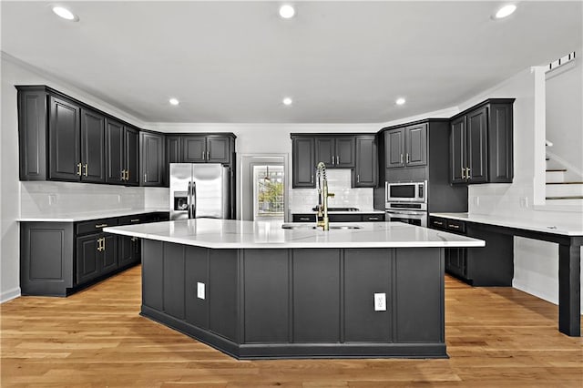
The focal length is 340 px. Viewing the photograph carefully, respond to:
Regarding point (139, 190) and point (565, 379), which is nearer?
point (565, 379)

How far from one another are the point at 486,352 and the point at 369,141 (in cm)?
433

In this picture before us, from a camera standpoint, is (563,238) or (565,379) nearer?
(565,379)

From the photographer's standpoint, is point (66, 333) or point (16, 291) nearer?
point (66, 333)

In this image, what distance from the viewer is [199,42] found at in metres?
3.11

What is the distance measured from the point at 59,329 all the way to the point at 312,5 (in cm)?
343

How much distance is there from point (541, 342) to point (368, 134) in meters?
4.28

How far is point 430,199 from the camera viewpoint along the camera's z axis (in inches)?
208

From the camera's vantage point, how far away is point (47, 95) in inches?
149

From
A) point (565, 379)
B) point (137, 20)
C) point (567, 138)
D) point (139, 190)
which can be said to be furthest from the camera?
point (139, 190)

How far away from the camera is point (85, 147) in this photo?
4.43 metres

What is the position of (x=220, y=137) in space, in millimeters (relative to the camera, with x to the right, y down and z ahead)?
(-1301, -1032, 6234)

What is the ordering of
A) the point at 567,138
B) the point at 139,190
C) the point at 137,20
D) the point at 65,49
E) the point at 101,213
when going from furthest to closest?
the point at 139,190 > the point at 101,213 > the point at 567,138 > the point at 65,49 > the point at 137,20

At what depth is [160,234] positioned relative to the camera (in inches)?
105

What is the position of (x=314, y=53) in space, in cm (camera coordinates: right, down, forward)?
(23, -139, 335)

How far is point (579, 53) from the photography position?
3.46 meters

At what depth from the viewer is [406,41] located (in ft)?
10.2

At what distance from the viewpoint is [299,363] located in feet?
7.75

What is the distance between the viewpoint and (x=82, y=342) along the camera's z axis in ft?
8.91

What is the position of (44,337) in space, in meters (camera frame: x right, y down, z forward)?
(-2.05, 1.19, 2.80)

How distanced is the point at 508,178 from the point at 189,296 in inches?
153

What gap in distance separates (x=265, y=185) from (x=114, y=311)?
3735 millimetres

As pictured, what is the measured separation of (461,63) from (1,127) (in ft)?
16.3
